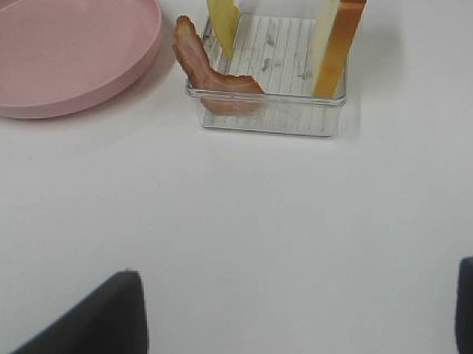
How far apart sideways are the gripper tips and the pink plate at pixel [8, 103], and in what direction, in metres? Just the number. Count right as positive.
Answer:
-0.242
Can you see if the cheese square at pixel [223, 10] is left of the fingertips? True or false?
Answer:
True
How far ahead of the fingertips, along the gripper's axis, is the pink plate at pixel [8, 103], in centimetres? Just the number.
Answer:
37.4
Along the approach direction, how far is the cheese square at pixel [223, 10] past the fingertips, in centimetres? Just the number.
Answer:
44.5
